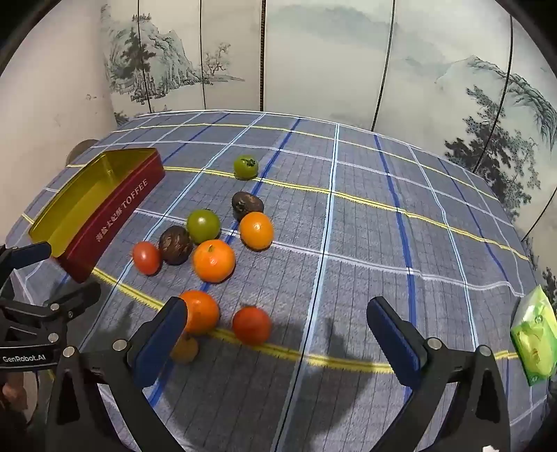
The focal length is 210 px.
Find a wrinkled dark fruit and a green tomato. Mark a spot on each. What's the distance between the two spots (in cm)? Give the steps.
Wrinkled dark fruit: pixel (174, 242), depth ~ 19.6 cm
Green tomato: pixel (202, 225), depth ~ 21.1 cm
Difference in the image plane ~ 3.0 cm
Depth difference = 21.1 - 19.6 = 1.5 cm
Distance = sqrt(difference in the image plane**2 + depth difference**2) = sqrt(3.0**2 + 1.5**2) = 3.4 cm
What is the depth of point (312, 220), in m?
0.260
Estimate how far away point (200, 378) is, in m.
0.139
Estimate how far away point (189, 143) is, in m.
0.409
